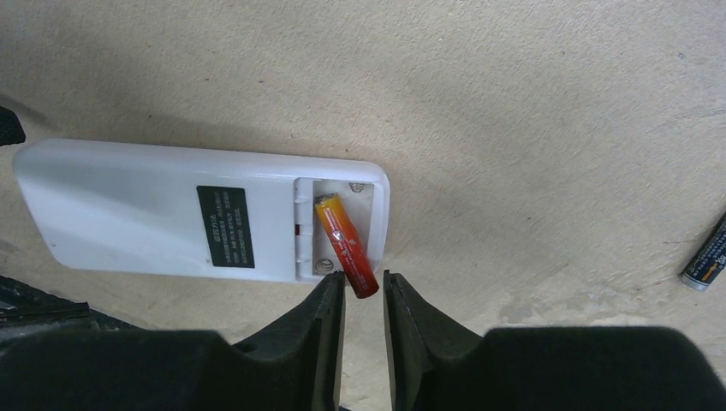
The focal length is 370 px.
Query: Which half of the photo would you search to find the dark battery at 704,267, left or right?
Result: right
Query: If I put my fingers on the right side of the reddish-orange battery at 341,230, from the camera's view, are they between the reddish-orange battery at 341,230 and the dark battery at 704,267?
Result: yes
